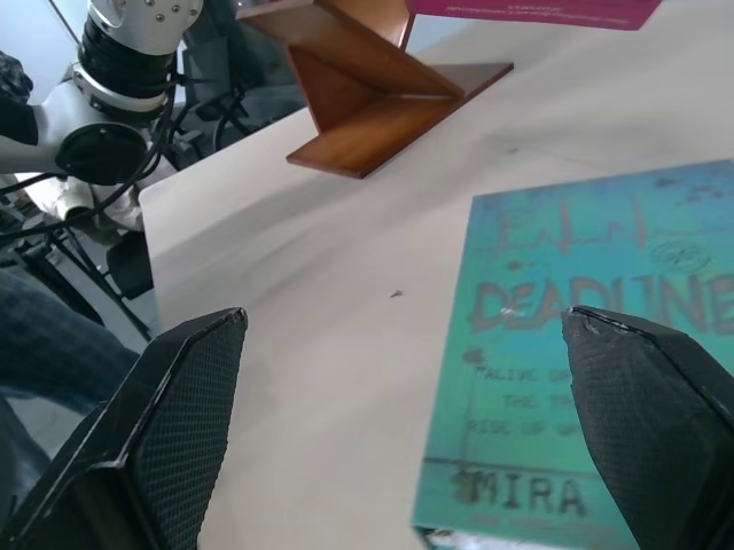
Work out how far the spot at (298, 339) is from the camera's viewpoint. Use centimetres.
Estimated at 33.0 centimetres.

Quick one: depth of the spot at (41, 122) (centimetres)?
Approximately 34.9 centimetres.

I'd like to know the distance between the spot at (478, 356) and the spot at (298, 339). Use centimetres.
About 14.8 centimetres.

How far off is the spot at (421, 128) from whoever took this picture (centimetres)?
I'd estimate 53.2 centimetres.

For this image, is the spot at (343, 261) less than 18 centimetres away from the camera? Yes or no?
No.

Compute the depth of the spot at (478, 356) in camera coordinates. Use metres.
Approximately 0.227 metres.

